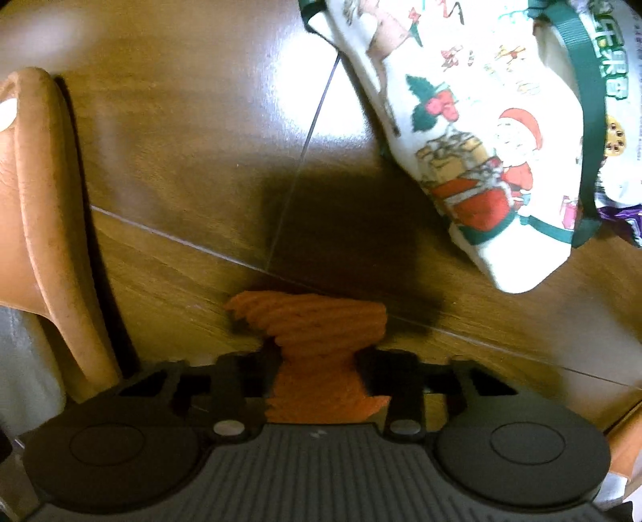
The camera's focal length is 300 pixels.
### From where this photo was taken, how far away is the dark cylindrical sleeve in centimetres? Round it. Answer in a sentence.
There isn't a dark cylindrical sleeve in this view.

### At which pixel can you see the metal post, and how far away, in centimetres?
I can't find the metal post in this picture.

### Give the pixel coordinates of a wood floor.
[181, 181]

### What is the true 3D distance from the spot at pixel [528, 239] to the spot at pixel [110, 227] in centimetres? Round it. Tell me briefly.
Approximately 20 cm.

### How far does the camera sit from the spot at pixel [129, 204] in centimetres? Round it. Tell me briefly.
Close to 13 cm.

